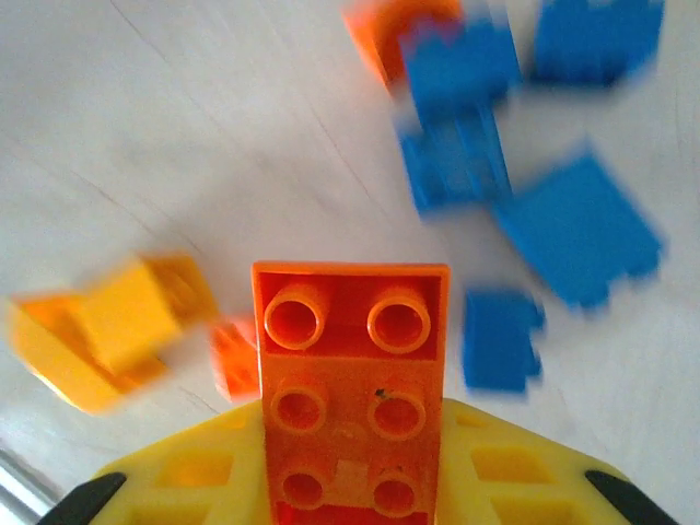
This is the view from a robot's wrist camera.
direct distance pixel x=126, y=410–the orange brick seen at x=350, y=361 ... 18.0 cm.
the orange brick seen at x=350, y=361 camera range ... 7.0 cm.
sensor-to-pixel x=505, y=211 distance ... 12.8 cm.
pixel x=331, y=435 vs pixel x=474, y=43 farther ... Pixel x=474, y=43.
